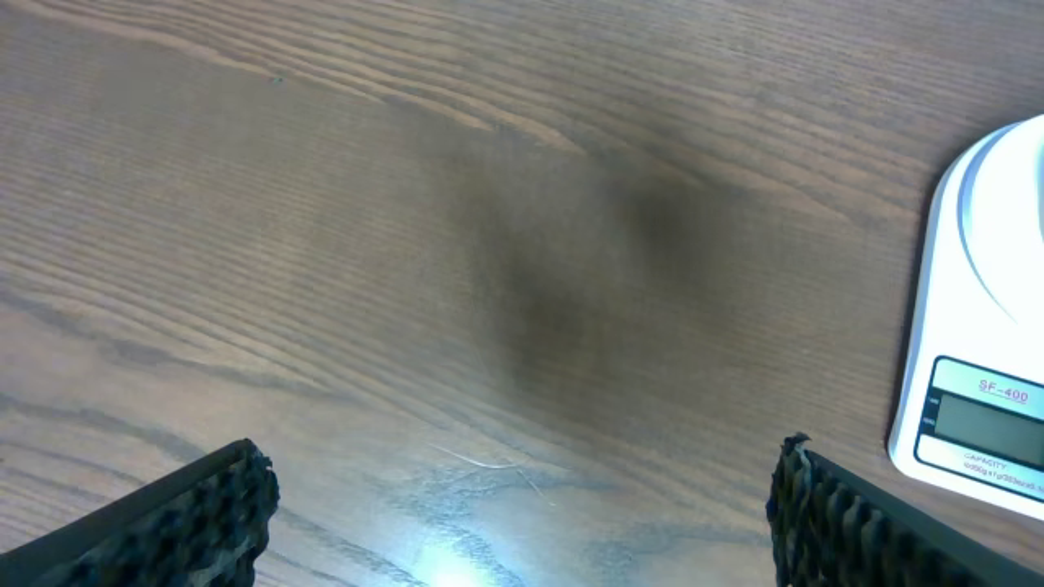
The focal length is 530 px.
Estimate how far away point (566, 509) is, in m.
0.273
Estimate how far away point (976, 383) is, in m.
0.262
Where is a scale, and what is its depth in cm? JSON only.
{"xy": [966, 442], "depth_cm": 25.8}
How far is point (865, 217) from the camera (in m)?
0.310
